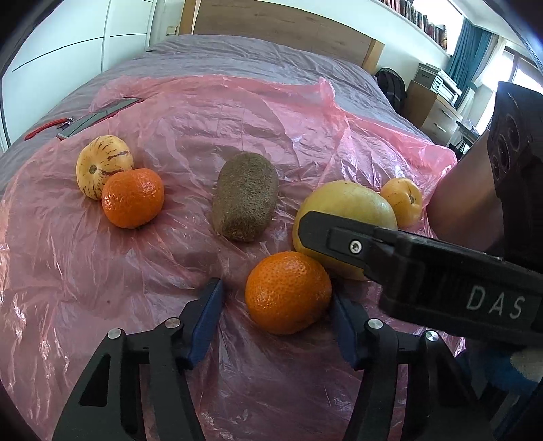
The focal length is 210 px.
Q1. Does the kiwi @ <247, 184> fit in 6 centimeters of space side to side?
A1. yes

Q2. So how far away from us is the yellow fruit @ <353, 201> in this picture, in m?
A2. 0.111 meters

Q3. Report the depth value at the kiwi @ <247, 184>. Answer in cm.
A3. 13.0 centimeters

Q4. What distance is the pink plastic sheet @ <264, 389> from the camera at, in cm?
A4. 8.3 centimeters

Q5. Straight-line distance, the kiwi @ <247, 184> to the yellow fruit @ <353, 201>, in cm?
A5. 6.5 centimeters

